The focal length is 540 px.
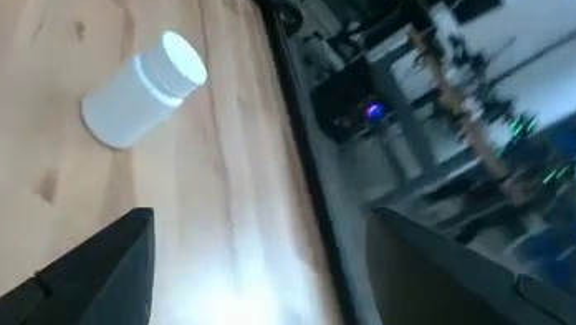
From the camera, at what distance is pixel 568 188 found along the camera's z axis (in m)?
3.593

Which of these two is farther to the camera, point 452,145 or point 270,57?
point 452,145

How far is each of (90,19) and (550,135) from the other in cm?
378.1

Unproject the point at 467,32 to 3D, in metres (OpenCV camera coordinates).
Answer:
(1.299, -0.957, 4.110)

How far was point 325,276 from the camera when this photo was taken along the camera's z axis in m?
0.472

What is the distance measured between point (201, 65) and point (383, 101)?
3412 millimetres

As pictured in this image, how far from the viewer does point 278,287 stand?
1.300ft

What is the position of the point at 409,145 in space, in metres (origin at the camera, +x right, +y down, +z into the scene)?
(0.770, -0.117, 3.611)

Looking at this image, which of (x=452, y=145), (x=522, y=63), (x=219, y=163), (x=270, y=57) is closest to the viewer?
(x=219, y=163)

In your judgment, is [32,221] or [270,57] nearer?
[32,221]

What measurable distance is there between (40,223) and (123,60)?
17.4 centimetres

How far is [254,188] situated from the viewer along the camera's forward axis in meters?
0.450

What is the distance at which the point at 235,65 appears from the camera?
56.5cm

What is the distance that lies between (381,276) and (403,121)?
3611mm

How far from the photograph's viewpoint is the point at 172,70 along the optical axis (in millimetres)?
286

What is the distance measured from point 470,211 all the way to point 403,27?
1403 mm

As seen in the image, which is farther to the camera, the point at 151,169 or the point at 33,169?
the point at 151,169

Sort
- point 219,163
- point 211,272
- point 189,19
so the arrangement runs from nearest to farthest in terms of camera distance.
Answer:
point 211,272, point 219,163, point 189,19

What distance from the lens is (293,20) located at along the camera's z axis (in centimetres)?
80.1

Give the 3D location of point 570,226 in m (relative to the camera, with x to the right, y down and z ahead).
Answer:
(1.712, 0.386, 3.549)

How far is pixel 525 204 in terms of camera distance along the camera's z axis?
11.912ft

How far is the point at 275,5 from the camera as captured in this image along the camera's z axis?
0.766 meters

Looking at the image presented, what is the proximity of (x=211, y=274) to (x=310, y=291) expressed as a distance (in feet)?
0.399
